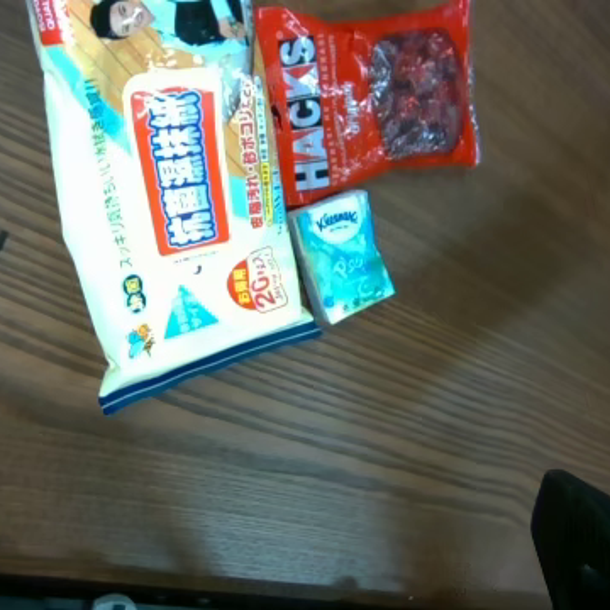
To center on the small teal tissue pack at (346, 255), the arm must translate right.
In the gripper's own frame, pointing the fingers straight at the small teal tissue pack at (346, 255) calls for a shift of 53 millimetres to the right and 48 millimetres down.
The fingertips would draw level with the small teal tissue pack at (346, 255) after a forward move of 246 millimetres.
